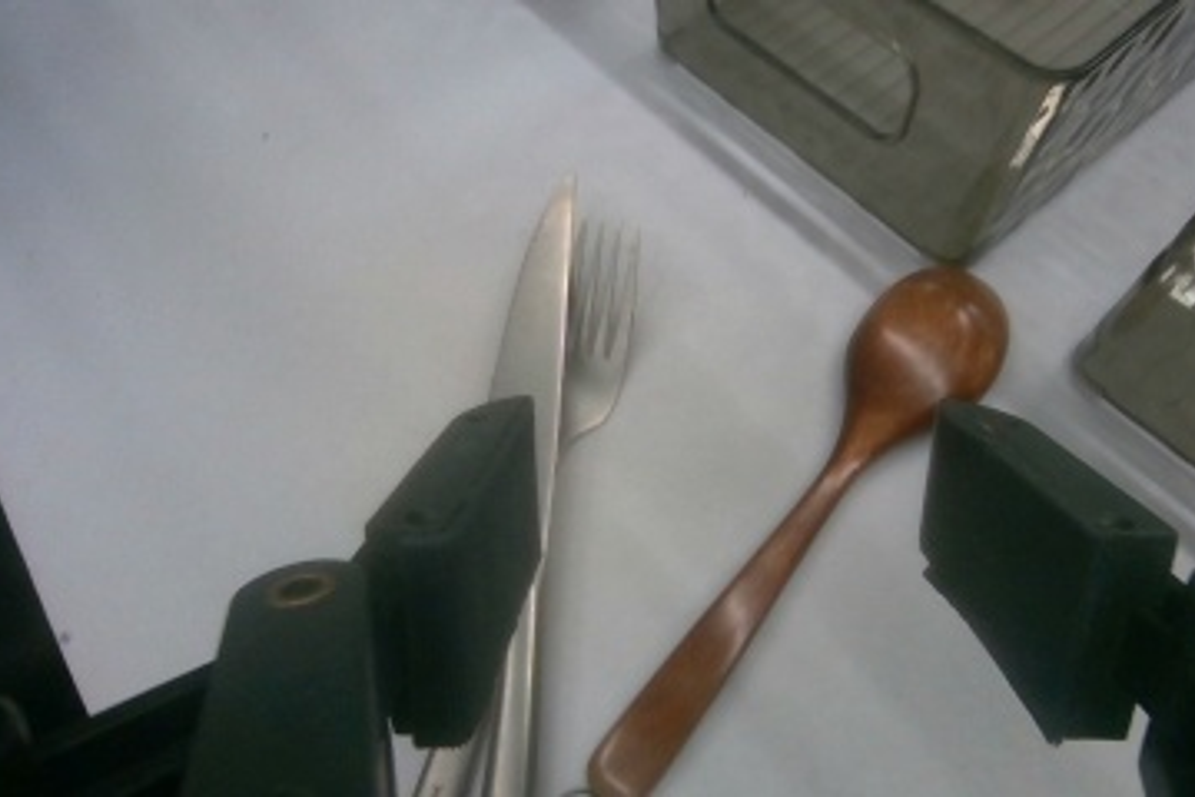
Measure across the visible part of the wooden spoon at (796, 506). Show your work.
True size ≈ 16.2 cm
Edges: (608, 732), (983, 283)
Size in pixels = √((983 − 608)² + (732 − 283)²) = 585 px
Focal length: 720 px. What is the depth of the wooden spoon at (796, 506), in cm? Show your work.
Depth = focal length × true size / size in pixels = 720 × 16.2 / 585 = 19.9 cm
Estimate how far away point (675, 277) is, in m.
0.235
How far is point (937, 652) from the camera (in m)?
0.182
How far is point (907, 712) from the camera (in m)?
0.176
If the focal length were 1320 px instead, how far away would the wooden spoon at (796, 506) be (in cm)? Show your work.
Depth = focal length × true size / size in pixels = 1320 × 16.2 / 585 = 36.6 cm
